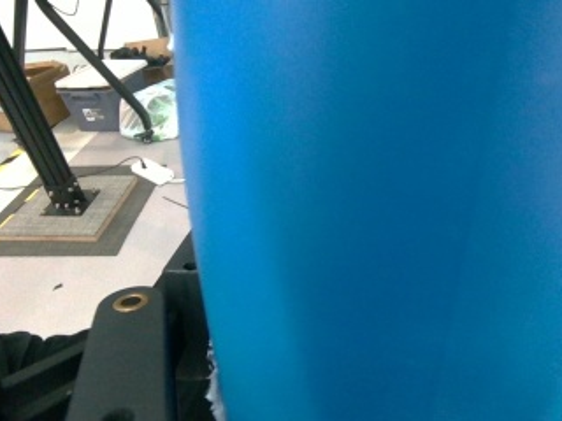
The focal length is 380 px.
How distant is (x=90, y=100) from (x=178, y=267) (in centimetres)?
230.7

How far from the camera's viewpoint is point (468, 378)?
2.18 inches

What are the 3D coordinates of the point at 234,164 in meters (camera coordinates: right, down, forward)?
(-0.006, -0.006, 0.051)

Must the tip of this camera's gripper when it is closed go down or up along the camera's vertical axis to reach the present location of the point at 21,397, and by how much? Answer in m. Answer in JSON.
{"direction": "down", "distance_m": 0.027}

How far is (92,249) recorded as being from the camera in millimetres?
1421

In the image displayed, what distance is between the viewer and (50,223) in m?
1.54

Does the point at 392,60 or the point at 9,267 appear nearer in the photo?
the point at 392,60

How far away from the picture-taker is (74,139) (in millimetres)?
2135

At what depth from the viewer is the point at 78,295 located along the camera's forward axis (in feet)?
4.12

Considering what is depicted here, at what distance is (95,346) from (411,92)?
0.226ft

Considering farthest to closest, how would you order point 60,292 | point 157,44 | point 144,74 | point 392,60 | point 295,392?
point 157,44 > point 144,74 > point 60,292 > point 295,392 > point 392,60

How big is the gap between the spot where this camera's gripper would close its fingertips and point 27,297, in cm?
145.1

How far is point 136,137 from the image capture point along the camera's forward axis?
80.87 inches

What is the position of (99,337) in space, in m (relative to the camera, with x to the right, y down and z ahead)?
(-0.034, 0.024, 0.073)

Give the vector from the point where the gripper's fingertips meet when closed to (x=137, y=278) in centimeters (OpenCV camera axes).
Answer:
(-49.1, 21.8, 118.4)

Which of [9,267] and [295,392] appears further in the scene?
[9,267]

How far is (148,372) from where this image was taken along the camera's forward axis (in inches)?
2.61

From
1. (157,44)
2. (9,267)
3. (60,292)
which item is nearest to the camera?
(60,292)

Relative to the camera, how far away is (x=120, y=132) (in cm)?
210.9

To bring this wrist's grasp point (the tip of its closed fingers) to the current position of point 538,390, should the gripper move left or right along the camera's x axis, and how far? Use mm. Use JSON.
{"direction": "right", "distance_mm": 26}

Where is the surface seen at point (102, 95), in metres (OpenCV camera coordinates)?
(-0.933, -0.604, 2.039)

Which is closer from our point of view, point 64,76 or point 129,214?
point 129,214

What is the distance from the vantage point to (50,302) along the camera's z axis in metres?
1.24

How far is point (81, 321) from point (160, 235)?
40.3 centimetres

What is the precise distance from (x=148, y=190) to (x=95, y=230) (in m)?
0.30

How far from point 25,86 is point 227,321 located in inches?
62.61

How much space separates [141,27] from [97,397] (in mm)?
3347
